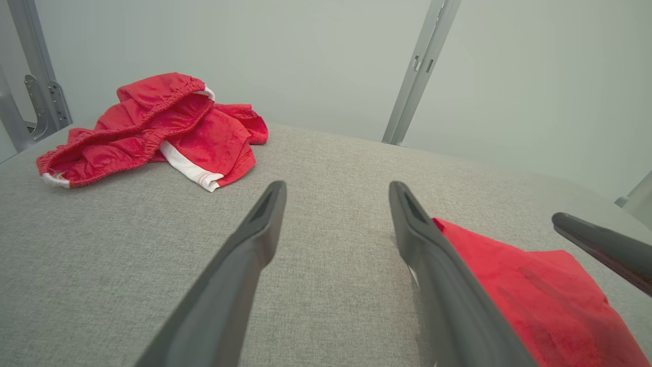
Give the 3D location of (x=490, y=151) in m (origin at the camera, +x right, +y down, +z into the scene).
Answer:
(0.439, -0.085, 0.671)

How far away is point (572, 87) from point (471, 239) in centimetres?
59.4

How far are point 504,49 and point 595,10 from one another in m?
0.19

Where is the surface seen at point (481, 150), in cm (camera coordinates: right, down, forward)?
(41.3, -8.8, 67.1)

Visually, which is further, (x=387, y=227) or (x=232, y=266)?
(x=387, y=227)

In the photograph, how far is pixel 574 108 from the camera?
593mm

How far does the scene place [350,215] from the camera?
0.29m

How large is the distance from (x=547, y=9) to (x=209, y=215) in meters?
0.73

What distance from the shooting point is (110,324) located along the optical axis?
0.539 feet

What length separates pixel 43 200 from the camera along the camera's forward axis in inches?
8.73

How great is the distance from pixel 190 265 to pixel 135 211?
0.270 ft

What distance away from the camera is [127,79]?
62.0 centimetres

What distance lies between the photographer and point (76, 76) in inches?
24.51

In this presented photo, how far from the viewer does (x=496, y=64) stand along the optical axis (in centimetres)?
55.1

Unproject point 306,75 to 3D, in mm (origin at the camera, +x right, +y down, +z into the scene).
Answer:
(-46, -249, 588)

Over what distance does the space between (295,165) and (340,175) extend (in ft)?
0.20

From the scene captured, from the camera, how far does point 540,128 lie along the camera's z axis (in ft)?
2.06

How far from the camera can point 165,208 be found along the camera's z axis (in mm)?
242

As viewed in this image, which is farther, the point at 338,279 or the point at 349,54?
the point at 349,54

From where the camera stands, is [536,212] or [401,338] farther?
[536,212]

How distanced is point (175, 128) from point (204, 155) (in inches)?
1.78

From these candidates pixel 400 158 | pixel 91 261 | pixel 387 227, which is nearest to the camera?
pixel 91 261

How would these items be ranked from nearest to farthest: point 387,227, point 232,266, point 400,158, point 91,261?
1. point 232,266
2. point 91,261
3. point 387,227
4. point 400,158
